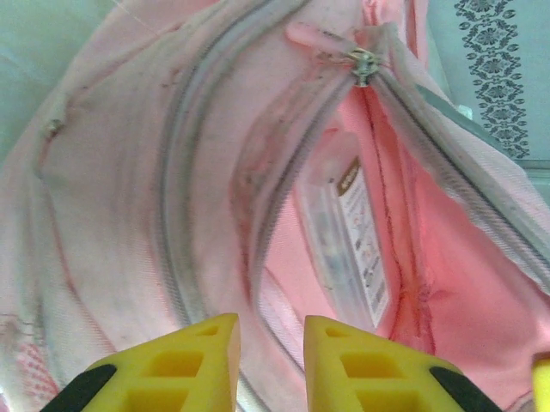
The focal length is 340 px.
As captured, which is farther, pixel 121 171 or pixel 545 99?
pixel 545 99

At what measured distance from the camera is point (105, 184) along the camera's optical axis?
0.436ft

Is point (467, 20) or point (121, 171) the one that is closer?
point (121, 171)

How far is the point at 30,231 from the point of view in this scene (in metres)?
0.14

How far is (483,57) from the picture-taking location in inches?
21.53

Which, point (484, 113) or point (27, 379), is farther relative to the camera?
point (484, 113)

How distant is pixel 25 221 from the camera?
14.5 cm

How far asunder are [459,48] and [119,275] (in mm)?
625

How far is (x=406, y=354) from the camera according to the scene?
69mm

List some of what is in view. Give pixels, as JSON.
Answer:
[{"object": "printed label", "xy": [362, 233]}]

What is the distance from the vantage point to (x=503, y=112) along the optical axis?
62.7 centimetres

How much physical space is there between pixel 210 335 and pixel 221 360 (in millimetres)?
12

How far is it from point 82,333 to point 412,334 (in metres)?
0.27

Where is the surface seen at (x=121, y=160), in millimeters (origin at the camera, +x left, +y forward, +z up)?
(58, 132, 19)

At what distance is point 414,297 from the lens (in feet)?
1.00

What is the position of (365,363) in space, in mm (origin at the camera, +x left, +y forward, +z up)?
(-21, 73, -33)

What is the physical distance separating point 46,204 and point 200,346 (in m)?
0.11

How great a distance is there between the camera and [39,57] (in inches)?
6.94
